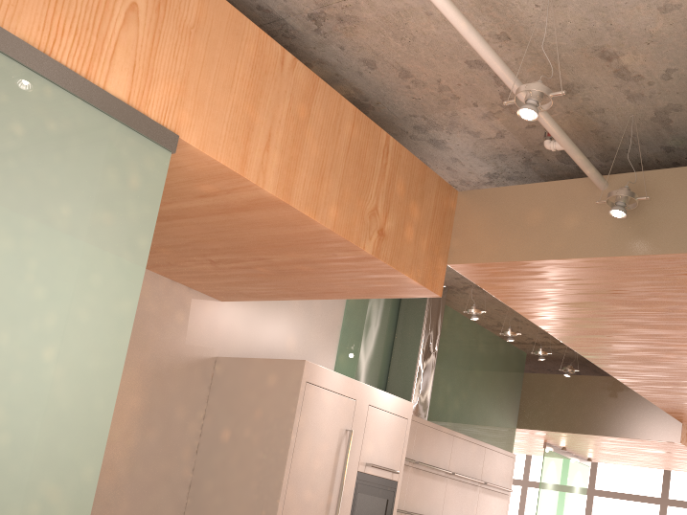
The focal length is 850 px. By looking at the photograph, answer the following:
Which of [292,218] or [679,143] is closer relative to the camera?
[292,218]

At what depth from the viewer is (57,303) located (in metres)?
2.52

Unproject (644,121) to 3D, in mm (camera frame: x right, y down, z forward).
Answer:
(1332, -597, 3917)

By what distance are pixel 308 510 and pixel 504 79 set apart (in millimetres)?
2682

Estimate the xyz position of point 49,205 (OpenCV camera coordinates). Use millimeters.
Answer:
(-879, -156, 2525)

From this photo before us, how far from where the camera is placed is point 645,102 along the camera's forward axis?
148 inches

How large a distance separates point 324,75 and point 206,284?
1.52 metres

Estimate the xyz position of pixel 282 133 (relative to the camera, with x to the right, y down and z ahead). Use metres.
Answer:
(-0.24, -0.48, 3.39)

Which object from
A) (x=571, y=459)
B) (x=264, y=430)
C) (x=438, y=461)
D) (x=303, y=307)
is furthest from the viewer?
(x=571, y=459)

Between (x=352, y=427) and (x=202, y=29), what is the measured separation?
9.11 ft

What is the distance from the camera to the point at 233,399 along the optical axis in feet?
16.4

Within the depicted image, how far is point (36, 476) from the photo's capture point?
7.94ft

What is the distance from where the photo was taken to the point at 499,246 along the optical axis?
13.8 ft

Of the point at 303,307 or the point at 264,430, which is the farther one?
the point at 303,307

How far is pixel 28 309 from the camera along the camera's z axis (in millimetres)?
2441

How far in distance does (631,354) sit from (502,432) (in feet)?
9.56

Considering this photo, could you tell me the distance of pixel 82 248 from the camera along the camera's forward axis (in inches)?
103

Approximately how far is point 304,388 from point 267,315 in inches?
37.9

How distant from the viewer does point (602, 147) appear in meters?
4.22

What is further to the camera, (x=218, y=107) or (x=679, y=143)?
(x=679, y=143)

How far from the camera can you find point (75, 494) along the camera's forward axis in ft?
8.27

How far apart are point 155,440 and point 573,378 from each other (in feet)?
15.8

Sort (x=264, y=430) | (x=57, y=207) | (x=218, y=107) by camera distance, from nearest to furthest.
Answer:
(x=57, y=207) < (x=218, y=107) < (x=264, y=430)
